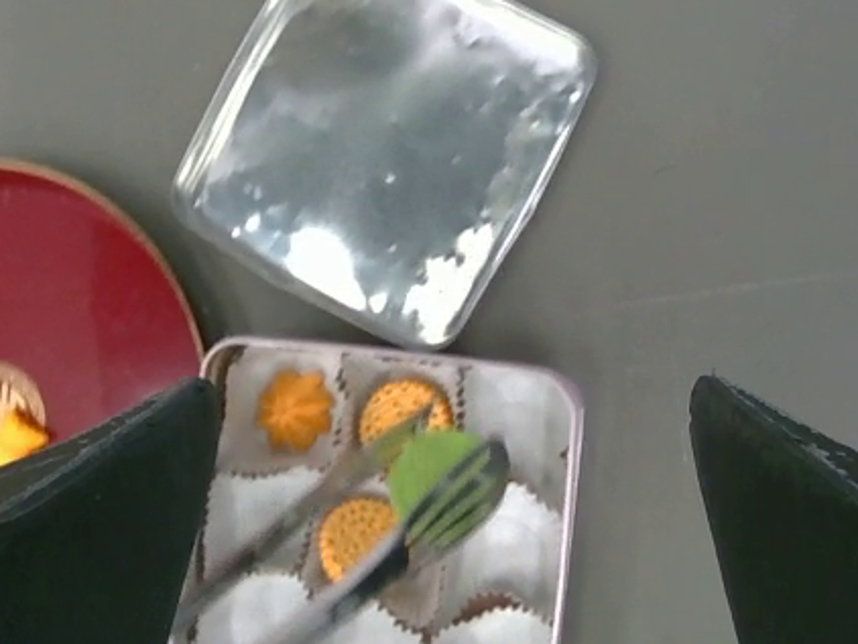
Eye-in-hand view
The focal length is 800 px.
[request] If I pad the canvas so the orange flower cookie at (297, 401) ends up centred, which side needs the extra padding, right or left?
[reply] Left
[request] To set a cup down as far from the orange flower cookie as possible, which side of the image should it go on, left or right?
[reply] Right
